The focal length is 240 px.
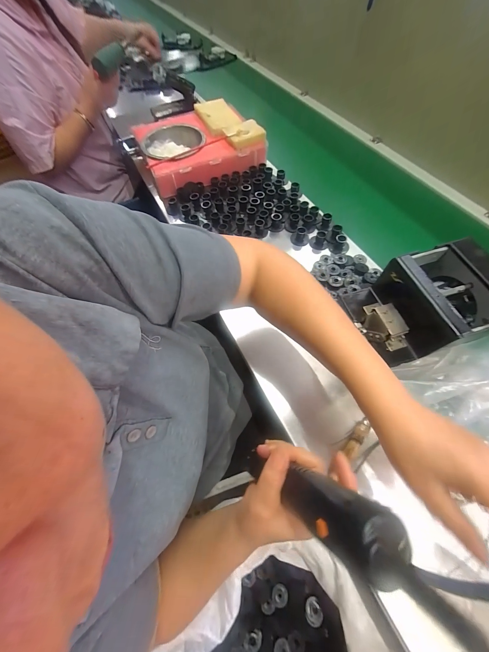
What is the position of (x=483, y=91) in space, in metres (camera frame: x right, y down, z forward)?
(0.766, -0.753, 0.766)

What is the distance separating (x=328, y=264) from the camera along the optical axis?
48.3 cm

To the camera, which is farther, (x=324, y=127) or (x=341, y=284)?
(x=324, y=127)

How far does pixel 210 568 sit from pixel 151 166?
72.6 centimetres

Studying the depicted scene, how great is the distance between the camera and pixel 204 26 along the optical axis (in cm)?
109.6

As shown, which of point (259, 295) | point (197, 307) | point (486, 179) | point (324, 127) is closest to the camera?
point (197, 307)

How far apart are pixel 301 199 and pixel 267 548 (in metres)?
0.675

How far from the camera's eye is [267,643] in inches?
14.72

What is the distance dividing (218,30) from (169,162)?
1017mm

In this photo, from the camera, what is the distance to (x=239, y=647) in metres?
0.355

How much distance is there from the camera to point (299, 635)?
377 millimetres

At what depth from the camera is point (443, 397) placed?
0.258m

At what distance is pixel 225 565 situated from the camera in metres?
0.245

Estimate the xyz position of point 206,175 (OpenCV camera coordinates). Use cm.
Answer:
(-9.2, -36.5, 57.6)

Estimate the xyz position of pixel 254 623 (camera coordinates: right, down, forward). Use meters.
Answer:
(0.015, 0.455, 0.366)

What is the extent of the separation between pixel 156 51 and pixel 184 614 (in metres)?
1.262

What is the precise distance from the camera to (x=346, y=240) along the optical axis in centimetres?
50.6

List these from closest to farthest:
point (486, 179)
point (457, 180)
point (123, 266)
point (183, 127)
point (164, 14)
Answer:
1. point (123, 266)
2. point (183, 127)
3. point (486, 179)
4. point (457, 180)
5. point (164, 14)

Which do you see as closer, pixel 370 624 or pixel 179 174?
pixel 370 624

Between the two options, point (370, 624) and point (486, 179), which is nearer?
point (370, 624)

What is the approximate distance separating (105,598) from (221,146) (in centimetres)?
75.0

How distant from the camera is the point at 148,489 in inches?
9.46

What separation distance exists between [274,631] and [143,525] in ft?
1.169
